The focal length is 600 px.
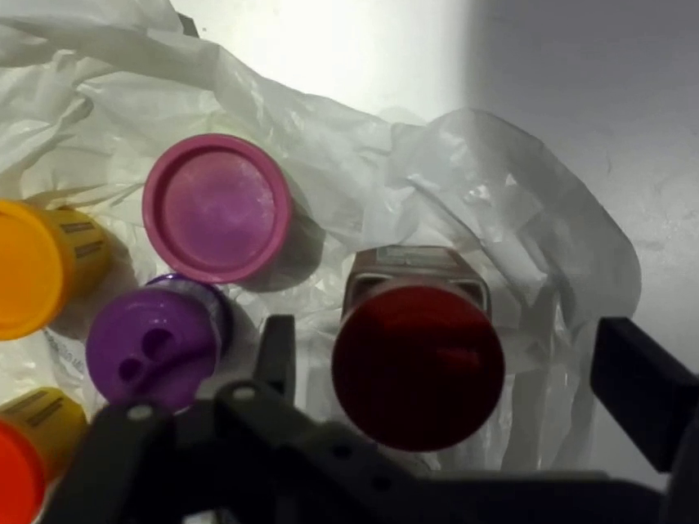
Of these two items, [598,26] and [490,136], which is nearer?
[490,136]

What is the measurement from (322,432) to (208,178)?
4.96 inches

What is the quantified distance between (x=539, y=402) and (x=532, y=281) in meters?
0.046

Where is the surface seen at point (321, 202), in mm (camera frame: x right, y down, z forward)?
(-10, -22, 216)

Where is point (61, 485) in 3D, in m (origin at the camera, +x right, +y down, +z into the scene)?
(-0.044, 0.034, 0.091)

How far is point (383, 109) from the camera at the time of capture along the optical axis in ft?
0.809

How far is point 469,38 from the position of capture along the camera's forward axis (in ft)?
0.789

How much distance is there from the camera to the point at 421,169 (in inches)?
8.08

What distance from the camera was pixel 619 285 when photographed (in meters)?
0.206

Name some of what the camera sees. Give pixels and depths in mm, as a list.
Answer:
- pink-lidded tub [217, 208]: 203 mm
- red cap [418, 369]: 149 mm

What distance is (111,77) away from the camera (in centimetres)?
22.0

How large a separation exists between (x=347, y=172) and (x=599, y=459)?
0.549 ft

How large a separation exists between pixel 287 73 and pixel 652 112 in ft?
0.483

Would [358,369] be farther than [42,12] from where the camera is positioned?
No

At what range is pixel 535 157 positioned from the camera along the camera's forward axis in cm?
19.9

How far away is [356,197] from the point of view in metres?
0.213

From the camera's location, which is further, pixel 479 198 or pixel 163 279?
pixel 163 279

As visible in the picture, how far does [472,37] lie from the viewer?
0.788 feet
